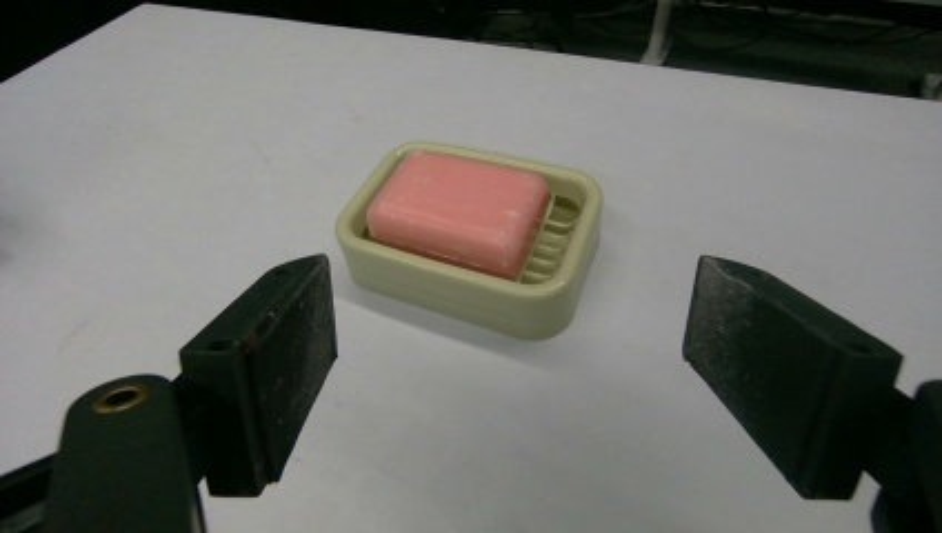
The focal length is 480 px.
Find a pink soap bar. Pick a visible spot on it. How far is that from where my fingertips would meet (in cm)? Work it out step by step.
Where the fingertips would meet: at (508, 294), depth ≈ 11.2 cm
Pink soap bar: at (456, 209), depth ≈ 22.2 cm
Ahead = object depth - fingertip depth = 22.2 - 11.2 = 11.0 cm
Right of the fingertips ≈ -1.5 cm
Down from the fingertips ≈ -3.2 cm
Straight-line distance = √(ahead² + right² + down²) = √(11.0² + (-1.5)² + (-3.2)²) = 11.6 cm
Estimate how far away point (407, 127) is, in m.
0.341
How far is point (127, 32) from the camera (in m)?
0.493
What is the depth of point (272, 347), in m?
0.073
